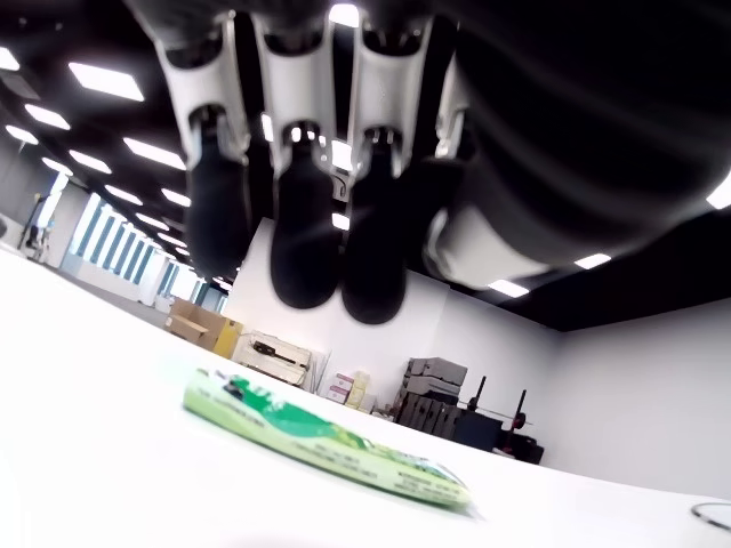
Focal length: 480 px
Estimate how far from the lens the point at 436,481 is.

About 19.1 cm.

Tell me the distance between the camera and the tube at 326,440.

About 19.5 cm.

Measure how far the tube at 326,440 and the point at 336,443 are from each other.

About 0.5 cm.

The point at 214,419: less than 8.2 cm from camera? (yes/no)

No.

